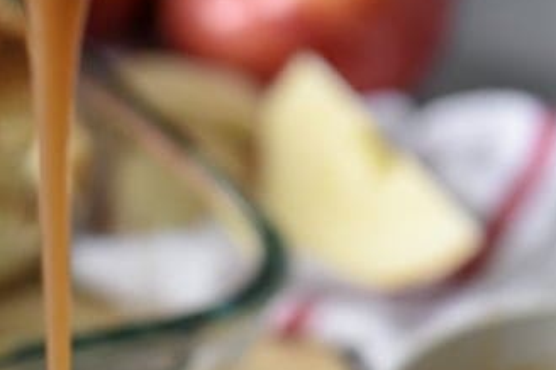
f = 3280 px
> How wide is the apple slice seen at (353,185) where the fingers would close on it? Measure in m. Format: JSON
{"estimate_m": 0.032}
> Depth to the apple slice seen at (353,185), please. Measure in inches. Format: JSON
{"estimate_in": 29.3}
